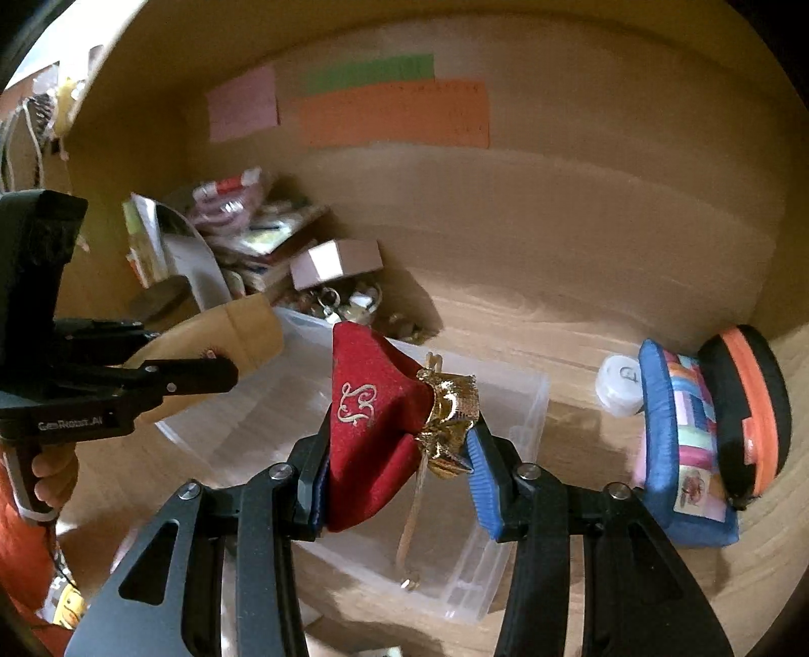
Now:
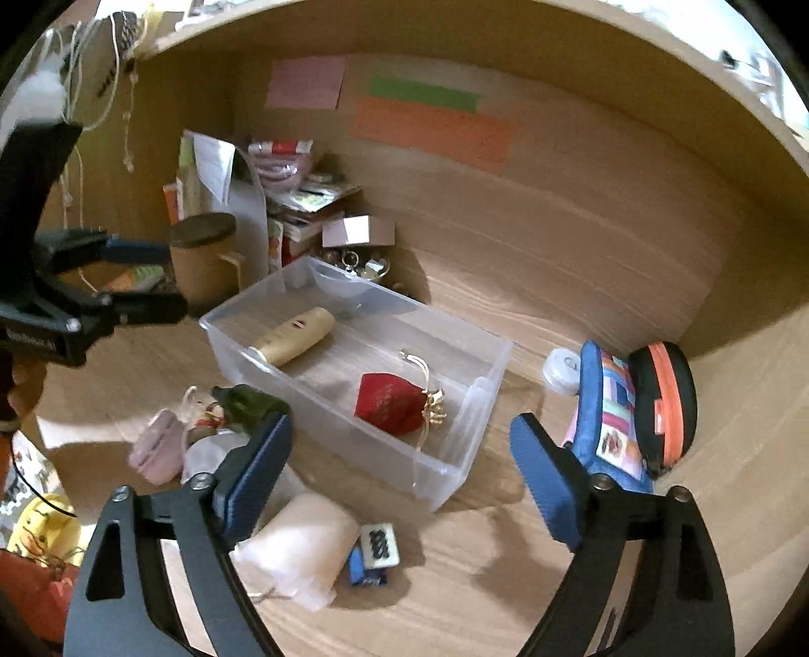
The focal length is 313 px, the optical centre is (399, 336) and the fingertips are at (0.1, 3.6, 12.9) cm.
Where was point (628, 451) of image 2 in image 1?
[711, 489]
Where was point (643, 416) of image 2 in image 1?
[729, 440]
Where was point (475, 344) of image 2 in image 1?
[504, 379]
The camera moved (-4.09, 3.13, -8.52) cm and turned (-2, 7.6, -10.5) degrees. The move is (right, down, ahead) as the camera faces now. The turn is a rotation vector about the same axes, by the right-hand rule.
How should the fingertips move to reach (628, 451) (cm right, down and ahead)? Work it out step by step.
Same point in image 1: (711, 489)
Lens distortion: too large to triangulate
Depth ≈ 23.4 cm
Right of the camera ≈ 22.8 cm
Down from the camera ≈ 11.4 cm
Offset = (right, down, depth) - fingertips = (22.8, 11.4, 23.4) - (0.1, 3.6, 12.9) = (22.7, 7.8, 10.5) cm
Would closing now pinch that exact spot? no
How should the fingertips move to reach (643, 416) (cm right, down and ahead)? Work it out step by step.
Same point in image 1: (729, 440)
Lens distortion: too large to triangulate
Depth ≈ 23.5 cm
Right of the camera ≈ 24.5 cm
Down from the camera ≈ 8.0 cm
Offset = (right, down, depth) - fingertips = (24.5, 8.0, 23.5) - (0.1, 3.6, 12.9) = (24.4, 4.4, 10.6) cm
Would closing now pinch that exact spot? no
